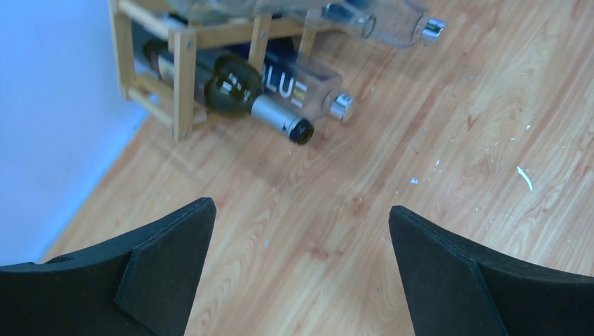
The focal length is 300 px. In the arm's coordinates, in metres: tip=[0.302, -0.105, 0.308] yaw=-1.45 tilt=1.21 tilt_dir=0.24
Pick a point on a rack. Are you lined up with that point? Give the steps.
Rack: at (183, 69)
Where the gripper would land if lowered vertically: (366, 248)
Gap right in the image ≈ -0.150 m
Gap up in the image ≈ 0.159 m
Image right, in the arm's axes = (cos(yaw), sin(yaw)) = (cos(-1.45), sin(-1.45)) = (0.121, -0.993)
Image up, in the arm's axes = (-sin(yaw), cos(yaw)) = (0.993, 0.121)
Move = gap right × image right + gap up × image up = -0.150 × (0.121, -0.993) + 0.159 × (0.993, 0.121) = (0.140, 0.168) m
Goal = tip + move = (0.302, -0.105) + (0.140, 0.168) = (0.442, 0.063) m
Length of the move = √(0.140² + 0.168²) = 0.219 m
Lined up (within 0.02 m)? 0.219 ≥ 0.02, so no
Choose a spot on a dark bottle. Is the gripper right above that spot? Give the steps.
Dark bottle: at (235, 87)
Where the gripper would land if lowered vertically: (366, 248)
Gap right in the image ≈ -0.117 m
Gap up in the image ≈ 0.161 m
Image right, in the arm's axes = (cos(yaw), sin(yaw)) = (cos(-1.45), sin(-1.45)) = (0.121, -0.993)
Image up, in the arm's axes = (-sin(yaw), cos(yaw)) = (0.993, 0.121)
Move = gap right × image right + gap up × image up = -0.117 × (0.121, -0.993) + 0.161 × (0.993, 0.121) = (0.146, 0.136) m
Goal = tip + move = (0.302, -0.105) + (0.146, 0.136) = (0.448, 0.031) m
Length of the move = √(0.146² + 0.136²) = 0.200 m
Lined up (within 0.02 m)? 0.200 ≥ 0.02, so no
